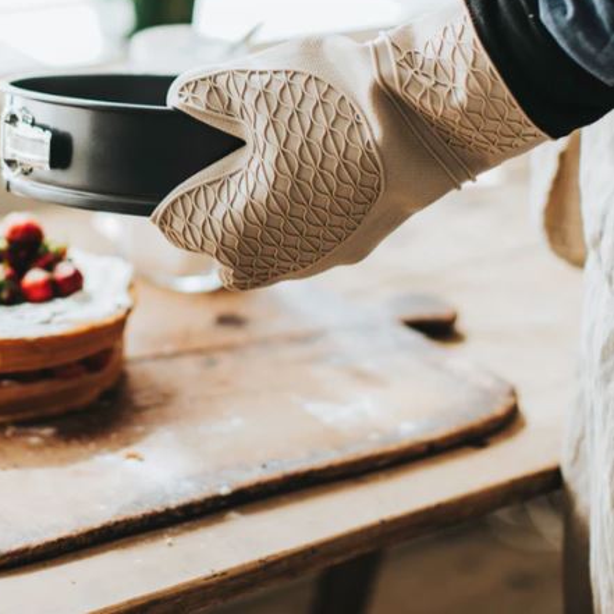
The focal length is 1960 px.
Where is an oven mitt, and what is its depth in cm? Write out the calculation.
Pixel: (339, 146)
Edges: (158, 224), (497, 74)
Apparent size = sqrt((497 - 158)^2 + (224 - 74)^2) = 371 px
True size ≈ 24.5 cm
Depth = focal length * true size / apparent size = 1960 * 24.5 / 371 = 129.4 cm
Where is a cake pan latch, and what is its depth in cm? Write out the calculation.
Pixel: (24, 142)
Edges: (11, 106), (34, 169)
Apparent size = sqrt((34 - 11)^2 + (169 - 106)^2) = 67 px
True size ≈ 4.5 cm
Depth = focal length * true size / apparent size = 1960 * 4.5 / 67 = 131.6 cm
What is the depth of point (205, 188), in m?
1.310
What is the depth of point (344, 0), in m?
2.364
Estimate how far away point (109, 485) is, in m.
1.448
